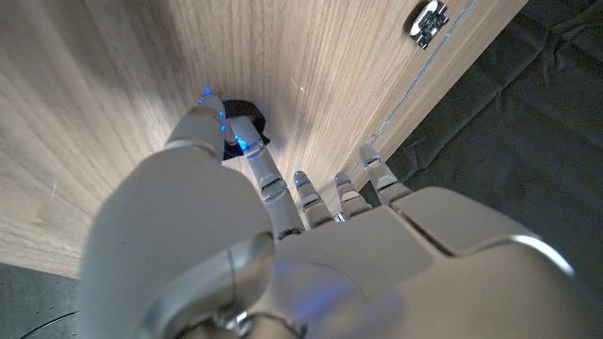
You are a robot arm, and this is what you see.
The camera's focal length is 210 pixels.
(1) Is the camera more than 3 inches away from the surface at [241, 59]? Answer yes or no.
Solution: yes
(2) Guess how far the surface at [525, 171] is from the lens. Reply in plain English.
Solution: The surface at [525, 171] is at a depth of 19.6 inches.
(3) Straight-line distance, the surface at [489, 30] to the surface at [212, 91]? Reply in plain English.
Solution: From the surface at [489, 30] to the surface at [212, 91] it is 19.2 inches.
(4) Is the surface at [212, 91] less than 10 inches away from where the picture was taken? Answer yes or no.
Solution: yes
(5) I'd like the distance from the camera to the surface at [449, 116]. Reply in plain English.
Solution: From the lens, the surface at [449, 116] is about 23.0 inches away.
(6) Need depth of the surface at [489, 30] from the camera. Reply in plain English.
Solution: The range from the camera to the surface at [489, 30] is 14.4 inches.
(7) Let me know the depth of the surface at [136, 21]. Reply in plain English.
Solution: Looking through the camera, the surface at [136, 21] is about 3.4 inches away.
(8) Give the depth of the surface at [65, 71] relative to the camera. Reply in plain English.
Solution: The surface at [65, 71] appears at a camera distance of 3.4 inches.
